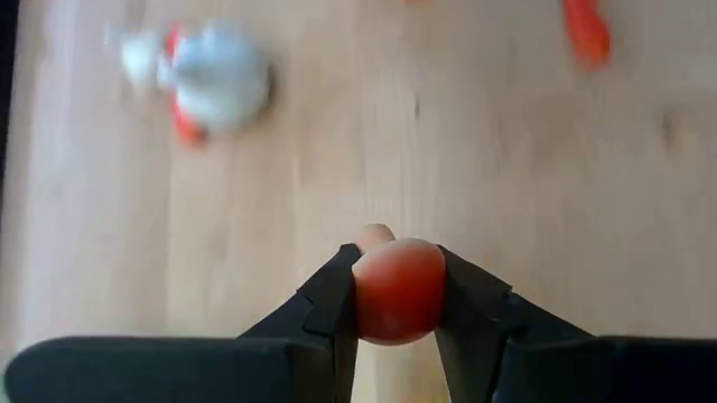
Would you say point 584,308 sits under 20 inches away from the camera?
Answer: Yes
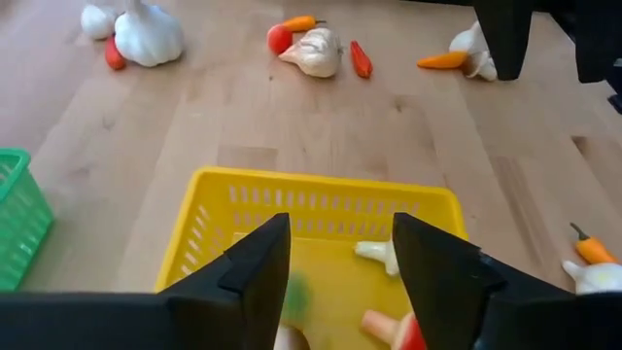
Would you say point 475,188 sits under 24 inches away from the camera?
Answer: Yes
